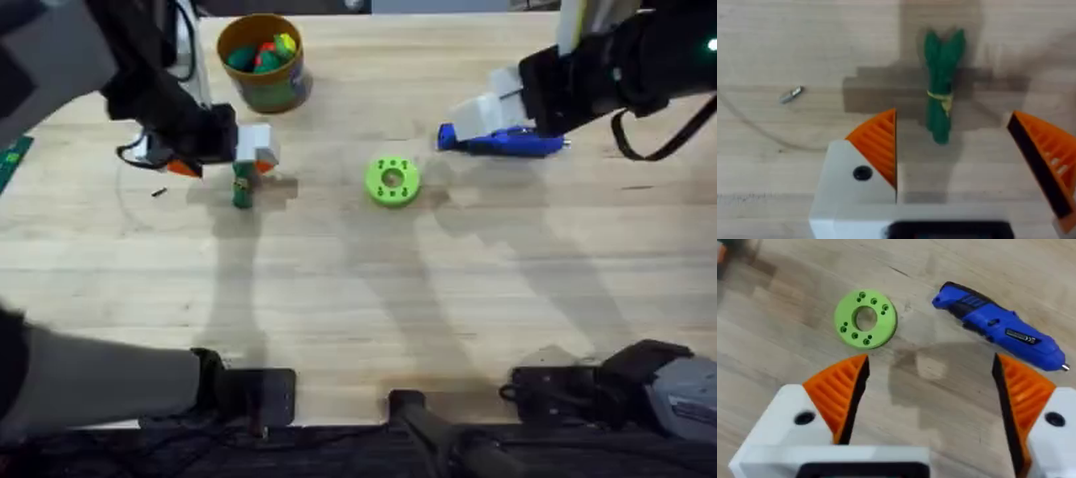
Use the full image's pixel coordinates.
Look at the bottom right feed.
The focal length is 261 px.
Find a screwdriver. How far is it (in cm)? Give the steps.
Position in the image: (1000, 327)
Edges: (995, 343), (1013, 311)
Size in pixels = √((1013 − 995)² + (343 − 311)²) = 37 px
Actual size ≈ 4.5 cm
Depth = focal length × actual size / size in pixels = 261 × 4.5 / 37 = 31.7 cm
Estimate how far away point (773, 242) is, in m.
0.384
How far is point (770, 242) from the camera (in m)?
0.384
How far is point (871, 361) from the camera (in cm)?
37.5
